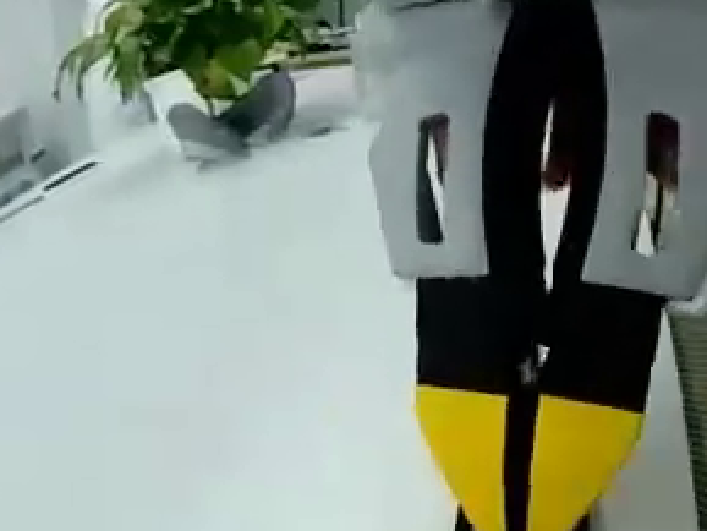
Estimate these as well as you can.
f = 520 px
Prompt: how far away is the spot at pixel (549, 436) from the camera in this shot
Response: Estimated at 8.8 centimeters.

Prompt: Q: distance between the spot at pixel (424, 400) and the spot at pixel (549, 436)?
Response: The distance is about 2.6 centimeters.

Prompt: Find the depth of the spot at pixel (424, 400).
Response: Estimated at 10.1 centimeters.

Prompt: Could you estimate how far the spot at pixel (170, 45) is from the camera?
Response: It's about 60.8 centimeters away.

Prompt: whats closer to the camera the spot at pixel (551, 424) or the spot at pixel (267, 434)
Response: Pretty sure it's the spot at pixel (551, 424).

